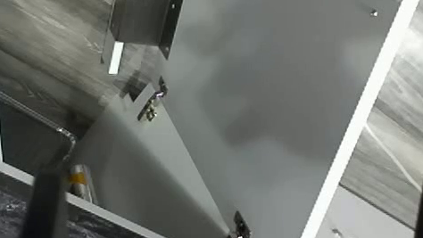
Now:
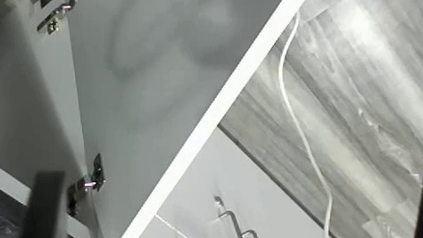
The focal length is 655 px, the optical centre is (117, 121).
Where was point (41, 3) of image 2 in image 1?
[131, 96]
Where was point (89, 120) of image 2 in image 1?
[217, 185]
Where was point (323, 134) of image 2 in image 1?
[406, 150]
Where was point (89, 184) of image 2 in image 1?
out of view
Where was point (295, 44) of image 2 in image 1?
hidden
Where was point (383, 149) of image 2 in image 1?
out of view
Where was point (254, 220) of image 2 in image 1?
out of view
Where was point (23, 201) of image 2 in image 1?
out of view
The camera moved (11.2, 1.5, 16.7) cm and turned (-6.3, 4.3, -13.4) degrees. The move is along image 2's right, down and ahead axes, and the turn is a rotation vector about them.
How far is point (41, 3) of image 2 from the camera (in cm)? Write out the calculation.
In image 1: (131, 96)
Lens distortion: small
Without the rotation = (131, 96) rotated by (6.3, -4.3, 13.4) degrees = (96, 22)
Parallax in x = 96 - 41 = 55 px
Pixels from centre = 96 - 117 = -21 px
Depth = (focal length * move right - pixels from centre * move ahead) / parallax = (655 * 11.2 - (-21) * 16.7) / 55 = (7336 - (-350.7)) / 55 = 7686.7 / 55 = 139.8 cm
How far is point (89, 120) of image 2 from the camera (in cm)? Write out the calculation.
In image 1: (217, 185)
Lens distortion: small
Without the rotation = (217, 185) rotated by (6.3, -4.3, 13.4) degrees = (158, 129)
Parallax in x = 158 - 89 = 69 px
Pixels from centre = 158 - 117 = 41 px
Depth = (focal length * move right - pixels from centre * move ahead) / parallax = (655 * 11.2 - 41 * 16.7) / 69 = (7336 - 684.7) / 69 = 6651.3 / 69 = 96.4 cm
